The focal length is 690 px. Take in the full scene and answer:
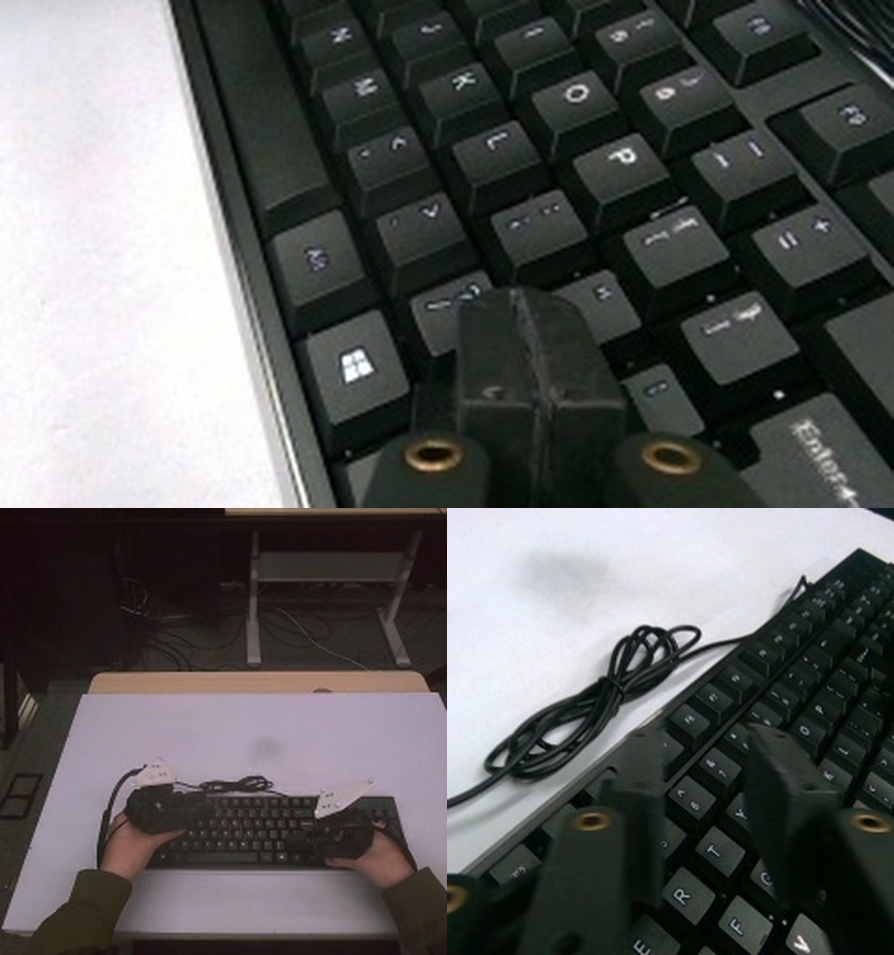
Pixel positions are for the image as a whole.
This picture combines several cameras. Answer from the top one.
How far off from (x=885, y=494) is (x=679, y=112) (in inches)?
2.89

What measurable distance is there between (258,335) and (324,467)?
31mm

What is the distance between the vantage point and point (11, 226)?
6.62 inches

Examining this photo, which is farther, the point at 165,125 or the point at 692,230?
the point at 165,125

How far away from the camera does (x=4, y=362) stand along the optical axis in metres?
0.146

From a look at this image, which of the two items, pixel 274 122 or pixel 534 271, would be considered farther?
pixel 274 122

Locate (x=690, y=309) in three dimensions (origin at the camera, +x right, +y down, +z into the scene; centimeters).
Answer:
(4.0, 0.9, 11.4)

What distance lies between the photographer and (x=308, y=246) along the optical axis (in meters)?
0.131

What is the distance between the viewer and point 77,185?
0.172 meters

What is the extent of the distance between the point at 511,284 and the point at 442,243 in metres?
0.015

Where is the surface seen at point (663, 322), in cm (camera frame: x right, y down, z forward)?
(3.6, 1.1, 11.4)

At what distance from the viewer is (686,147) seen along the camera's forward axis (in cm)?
13.2

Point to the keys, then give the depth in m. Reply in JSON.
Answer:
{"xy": [597, 198], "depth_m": 0.125}

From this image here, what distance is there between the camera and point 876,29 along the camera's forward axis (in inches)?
6.13

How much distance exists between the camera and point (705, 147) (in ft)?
0.432

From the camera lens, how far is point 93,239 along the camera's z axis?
16.2cm

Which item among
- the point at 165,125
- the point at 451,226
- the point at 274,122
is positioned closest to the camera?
the point at 451,226

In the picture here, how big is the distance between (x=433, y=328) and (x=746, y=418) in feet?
0.167
